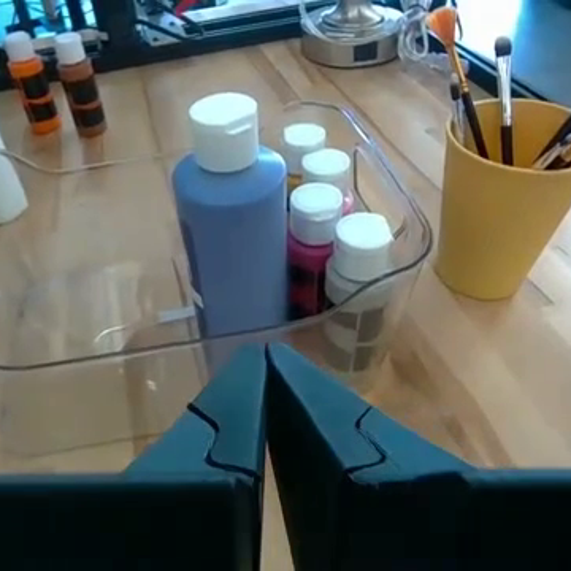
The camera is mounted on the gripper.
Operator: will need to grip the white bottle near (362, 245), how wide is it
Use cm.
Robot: Approximately 3.3 centimeters
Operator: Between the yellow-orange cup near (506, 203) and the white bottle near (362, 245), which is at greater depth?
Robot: The yellow-orange cup
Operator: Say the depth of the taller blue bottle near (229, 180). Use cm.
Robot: Approximately 21.1 centimeters
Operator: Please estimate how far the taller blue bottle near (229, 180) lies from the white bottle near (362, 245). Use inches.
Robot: Approximately 2.7 inches
